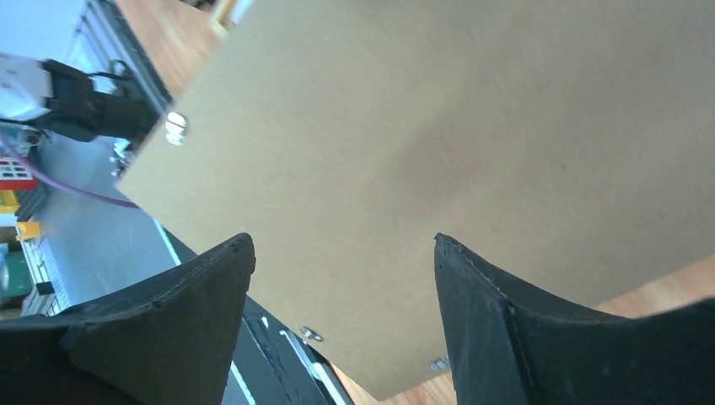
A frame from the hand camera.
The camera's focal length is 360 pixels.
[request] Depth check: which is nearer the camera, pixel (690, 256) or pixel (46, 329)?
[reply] pixel (46, 329)
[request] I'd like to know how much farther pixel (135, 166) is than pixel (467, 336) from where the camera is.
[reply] ~6.8 inches
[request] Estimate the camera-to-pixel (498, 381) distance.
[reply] ~3.1 inches
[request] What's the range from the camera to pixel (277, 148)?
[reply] ~9.5 inches
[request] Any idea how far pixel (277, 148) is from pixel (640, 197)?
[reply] ~9.0 inches
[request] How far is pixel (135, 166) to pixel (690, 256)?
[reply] ~15.3 inches
